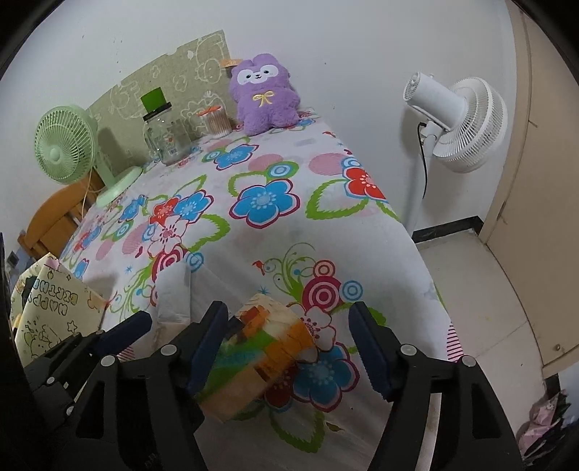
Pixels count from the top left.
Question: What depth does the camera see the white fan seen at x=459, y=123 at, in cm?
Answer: About 35 cm.

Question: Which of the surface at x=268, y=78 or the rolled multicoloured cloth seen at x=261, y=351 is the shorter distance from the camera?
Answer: The rolled multicoloured cloth seen at x=261, y=351.

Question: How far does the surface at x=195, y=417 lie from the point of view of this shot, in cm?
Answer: About 7 cm.

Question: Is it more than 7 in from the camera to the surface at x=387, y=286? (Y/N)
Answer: N.

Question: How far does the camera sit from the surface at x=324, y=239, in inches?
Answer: About 7 in.

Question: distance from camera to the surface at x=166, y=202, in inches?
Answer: About 12 in.

